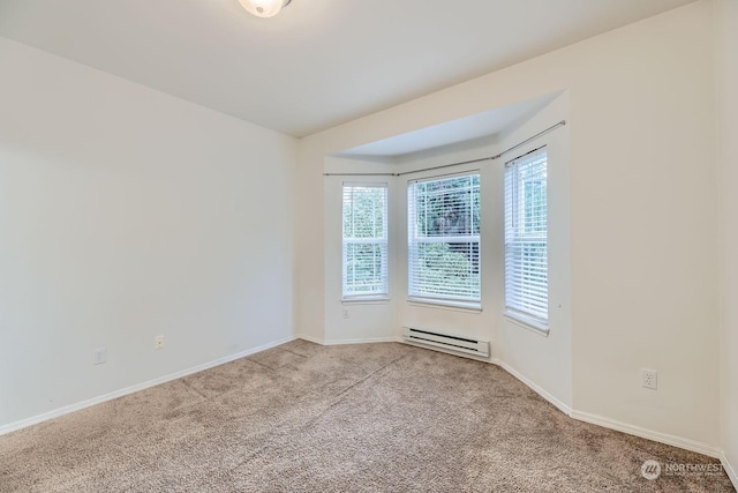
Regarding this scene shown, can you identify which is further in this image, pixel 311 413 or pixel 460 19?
pixel 311 413

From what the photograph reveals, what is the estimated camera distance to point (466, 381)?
8.93 ft

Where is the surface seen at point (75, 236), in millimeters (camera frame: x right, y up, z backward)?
(-2196, 78, -2299)

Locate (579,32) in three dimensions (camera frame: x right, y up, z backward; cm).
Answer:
(137, 139, -200)

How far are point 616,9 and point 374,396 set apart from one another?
9.93 feet

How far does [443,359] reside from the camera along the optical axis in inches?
127

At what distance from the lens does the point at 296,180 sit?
4.04 meters

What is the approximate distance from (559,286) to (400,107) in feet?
7.03

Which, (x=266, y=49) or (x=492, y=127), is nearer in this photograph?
(x=266, y=49)

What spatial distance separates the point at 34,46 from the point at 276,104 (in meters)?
1.66

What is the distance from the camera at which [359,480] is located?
1581 mm

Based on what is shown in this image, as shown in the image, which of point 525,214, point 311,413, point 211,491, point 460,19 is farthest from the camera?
point 525,214

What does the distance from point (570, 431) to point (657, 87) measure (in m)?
2.19

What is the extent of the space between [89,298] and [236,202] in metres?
1.51

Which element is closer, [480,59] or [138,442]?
[138,442]

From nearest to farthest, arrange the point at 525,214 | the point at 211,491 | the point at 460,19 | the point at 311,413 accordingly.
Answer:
1. the point at 211,491
2. the point at 460,19
3. the point at 311,413
4. the point at 525,214

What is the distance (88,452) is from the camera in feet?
5.97

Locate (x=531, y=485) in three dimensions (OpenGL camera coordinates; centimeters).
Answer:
(81, -120, -154)

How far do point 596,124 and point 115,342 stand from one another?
3924 millimetres

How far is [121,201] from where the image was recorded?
2529mm

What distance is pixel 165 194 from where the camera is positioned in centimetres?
280

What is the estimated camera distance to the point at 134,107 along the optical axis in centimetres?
259

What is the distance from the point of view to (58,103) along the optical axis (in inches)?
87.8
